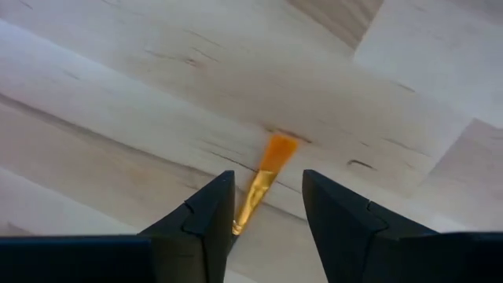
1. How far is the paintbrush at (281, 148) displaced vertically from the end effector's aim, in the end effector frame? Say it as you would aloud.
One centimetre up
